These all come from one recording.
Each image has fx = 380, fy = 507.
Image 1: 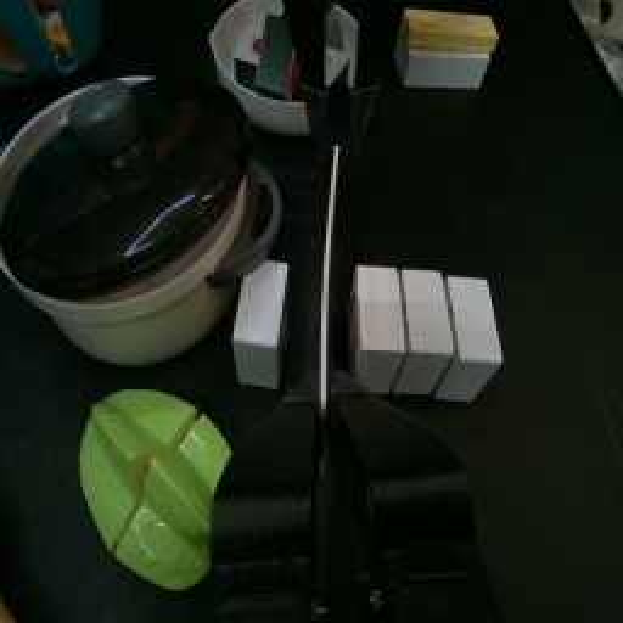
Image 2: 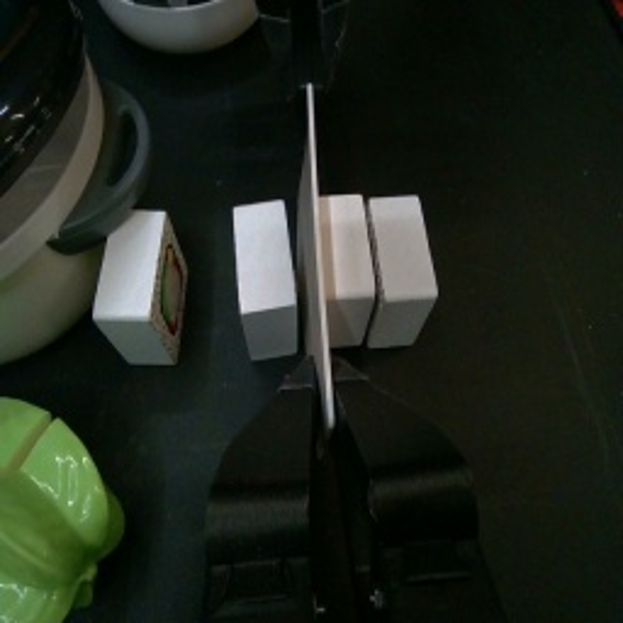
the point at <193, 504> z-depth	0.155 m.
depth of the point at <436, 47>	0.243 m.
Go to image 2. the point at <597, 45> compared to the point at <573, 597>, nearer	The point at <573, 597>.
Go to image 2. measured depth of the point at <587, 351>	0.184 m.
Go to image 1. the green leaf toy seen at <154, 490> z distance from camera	0.152 m.
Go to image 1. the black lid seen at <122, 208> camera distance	0.165 m.
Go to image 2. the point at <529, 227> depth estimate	0.205 m.
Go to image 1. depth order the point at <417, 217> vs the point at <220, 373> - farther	The point at <417, 217>.
